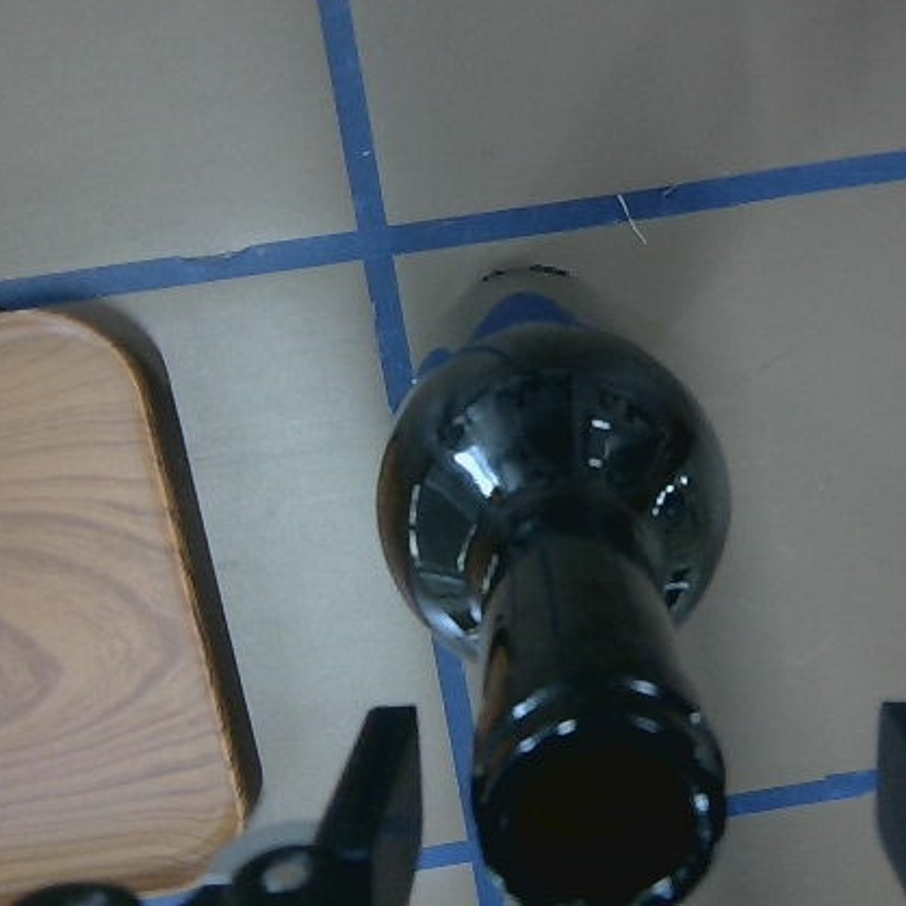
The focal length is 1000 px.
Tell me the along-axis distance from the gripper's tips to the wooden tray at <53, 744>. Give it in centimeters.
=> Measured along the approach axis, the fingertips are short of the wooden tray at <53, 744> by 20.1 cm.
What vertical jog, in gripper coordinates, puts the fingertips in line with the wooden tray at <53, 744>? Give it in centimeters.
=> For the arm to point straight at the wooden tray at <53, 744>, its up/down shift in the gripper frame is 9.6 cm down.
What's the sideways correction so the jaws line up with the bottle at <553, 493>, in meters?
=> To line the gripper up with the bottle at <553, 493>, it needs to move 0.015 m to the left.
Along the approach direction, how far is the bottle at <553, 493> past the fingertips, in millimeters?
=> The gripper's remaining advance to be level with the bottle at <553, 493> is 17 mm.
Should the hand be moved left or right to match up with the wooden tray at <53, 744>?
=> To reach the wooden tray at <53, 744>, the hand has to go left.
